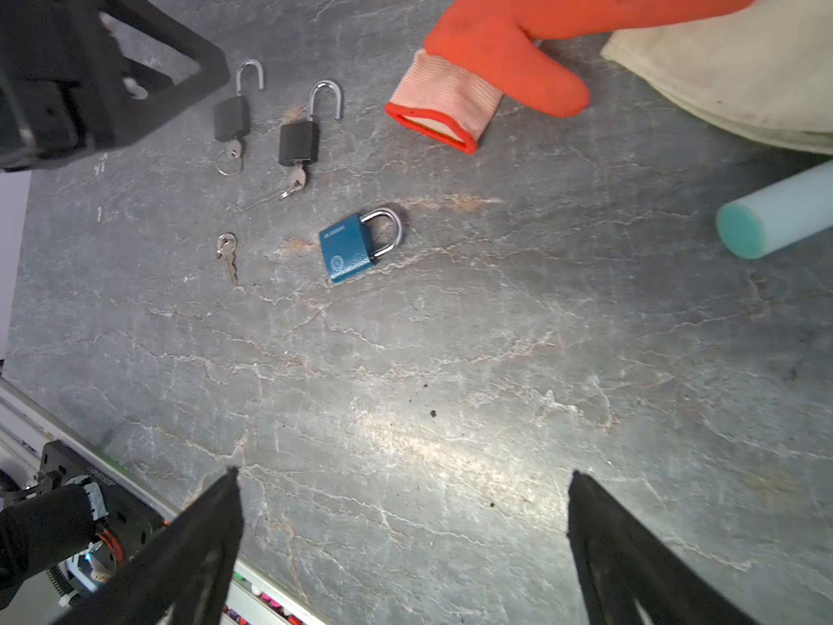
From the camera's point of view, does the key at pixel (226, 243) need to move closer or farther to get to the orange glove?
Closer.

Would a person carrying the blue padlock over to the orange glove have to move it toward the right or the left side of the photo?
Right.

Does the blue padlock measure narrower than 3 in? Answer yes or no.
Yes.

To place the key at the orange glove, which direction across the image would it travel, left or right?
Right.

Considering only the vertical axis of the image, is the orange glove down or up from the key?
Up.

